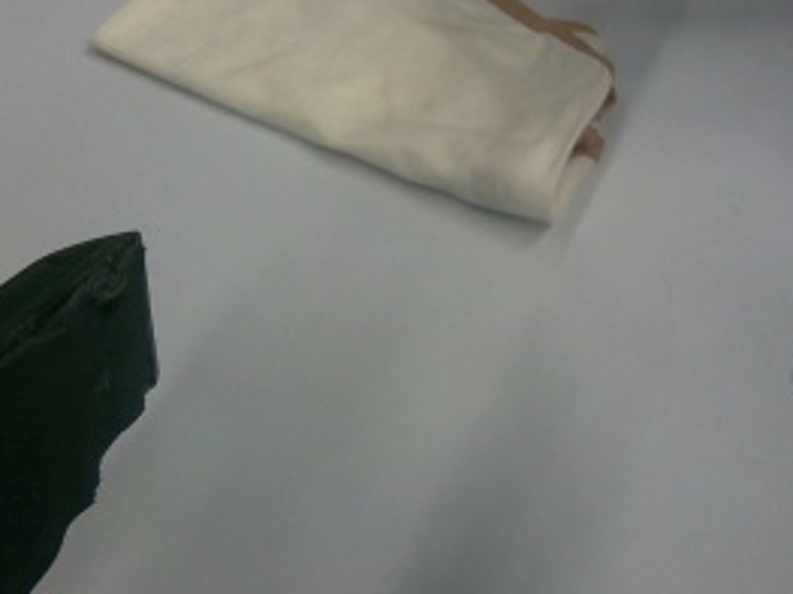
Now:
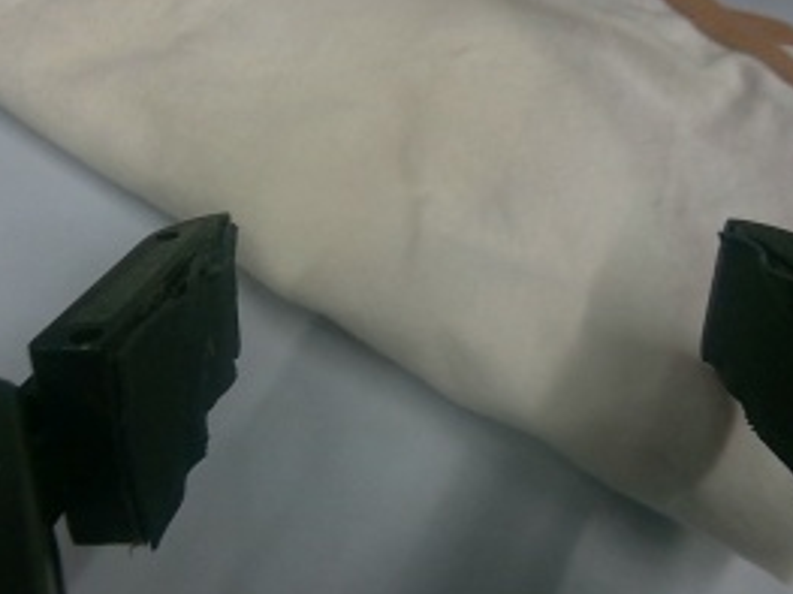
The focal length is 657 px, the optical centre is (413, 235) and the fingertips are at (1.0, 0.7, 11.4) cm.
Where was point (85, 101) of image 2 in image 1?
[236, 83]
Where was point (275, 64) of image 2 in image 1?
[321, 61]
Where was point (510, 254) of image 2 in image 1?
[434, 121]
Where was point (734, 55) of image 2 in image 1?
[541, 34]
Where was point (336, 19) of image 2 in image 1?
[347, 40]
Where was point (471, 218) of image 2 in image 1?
[415, 111]
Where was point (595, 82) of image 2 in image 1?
[473, 54]
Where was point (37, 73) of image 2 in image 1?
[211, 75]
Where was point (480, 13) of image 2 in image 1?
[417, 31]
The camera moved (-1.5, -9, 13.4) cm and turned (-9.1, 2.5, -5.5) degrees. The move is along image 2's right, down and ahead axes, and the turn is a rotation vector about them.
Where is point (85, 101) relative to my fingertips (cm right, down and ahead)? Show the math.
Match in image 1: (236, 83)
Lens distortion: small
Corrected for the turn = (236, 83) rotated by (9.1, -2.5, 5.5) degrees = (216, -54)
Parallax in y = -54 - 101 = -155 px
Pixels from centre = -54 - 235 = -289 px
Depth = (focal length * move down - pixels from centre * move ahead) / parallax = (657 * (-9) - (-289) * 13.4) / (-155) = (-5913 - (-3872.6)) / (-155) = -2040.4 / (-155) = 13.2 cm
Right of the camera = (x - centre x) * depth / focal length = (85 - 413) * 13.2 / 657 = -6.6 cm
Down from the camera = (y - centre y) * depth / focal length = (101 - 235) * 13.2 / 657 = -2.7 cm
Offset = (right, down, depth) - fingertips = (-6.6, -2.7, 13.2) - (1.0, 0.7, 11.4) = (-7.6, -3.4, 1.8) cm
If I closed now, would that point be between the fingertips? no
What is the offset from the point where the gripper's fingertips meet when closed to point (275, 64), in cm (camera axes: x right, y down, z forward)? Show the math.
Match in image 1: (321, 61)
Lens distortion: small
Corrected for the turn = (321, 61) rotated by (9.1, -2.5, 5.5) degrees = (309, -68)
Parallax in y = -68 - 64 = -132 px
Pixels from centre = -68 - 235 = -303 px
Depth = (focal length * move down - pixels from centre * move ahead) / parallax = (657 * (-9) - (-303) * 13.4) / (-132) = (-5913 - (-4060.2)) / (-132) = -1852.8 / (-132) = 14.0 cm
Right of the camera = (x - centre x) * depth / focal length = (275 - 413) * 14.0 / 657 = -2.9 cm
Down from the camera = (y - centre y) * depth / focal length = (64 - 235) * 14.0 / 657 = -3.6 cm
Offset = (right, down, depth) - fingertips = (-2.9, -3.6, 14.0) - (1.0, 0.7, 11.4) = (-3.9, -4.3, 2.6) cm
If I closed now, would that point be between the fingertips? no
